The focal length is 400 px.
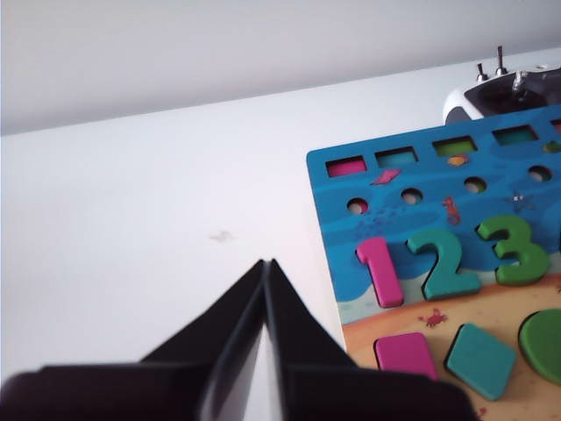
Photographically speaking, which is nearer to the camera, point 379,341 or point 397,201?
point 379,341

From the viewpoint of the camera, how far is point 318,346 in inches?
2.87

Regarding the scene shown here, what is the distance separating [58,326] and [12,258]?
0.109m

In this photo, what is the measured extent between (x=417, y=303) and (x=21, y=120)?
510mm

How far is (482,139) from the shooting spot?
262mm

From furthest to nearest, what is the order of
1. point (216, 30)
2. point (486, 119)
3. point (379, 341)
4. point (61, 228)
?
point (216, 30)
point (61, 228)
point (486, 119)
point (379, 341)

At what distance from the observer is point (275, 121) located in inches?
19.35

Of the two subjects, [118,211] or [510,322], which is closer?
[510,322]

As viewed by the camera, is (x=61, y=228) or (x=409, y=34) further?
(x=409, y=34)

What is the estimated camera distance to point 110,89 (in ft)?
1.561

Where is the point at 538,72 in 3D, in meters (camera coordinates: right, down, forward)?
(0.197, -0.109, 0.313)

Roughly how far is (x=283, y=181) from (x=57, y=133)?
32.6 centimetres

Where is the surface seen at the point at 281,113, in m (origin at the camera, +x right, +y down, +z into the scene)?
(-0.008, -0.124, 0.502)

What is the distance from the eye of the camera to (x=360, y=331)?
19.5 cm

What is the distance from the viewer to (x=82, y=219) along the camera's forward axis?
0.385m

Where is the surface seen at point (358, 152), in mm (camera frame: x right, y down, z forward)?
(48, -40, 268)

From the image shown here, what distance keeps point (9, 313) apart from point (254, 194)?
0.217 m

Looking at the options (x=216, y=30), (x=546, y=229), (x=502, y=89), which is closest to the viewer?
(x=546, y=229)

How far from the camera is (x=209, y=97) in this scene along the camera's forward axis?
0.501 metres

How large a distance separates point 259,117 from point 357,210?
29.4 centimetres

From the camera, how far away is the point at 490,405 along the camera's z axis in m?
0.169

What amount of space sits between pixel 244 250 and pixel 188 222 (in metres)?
0.071

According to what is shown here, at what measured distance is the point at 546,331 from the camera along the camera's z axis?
182 millimetres
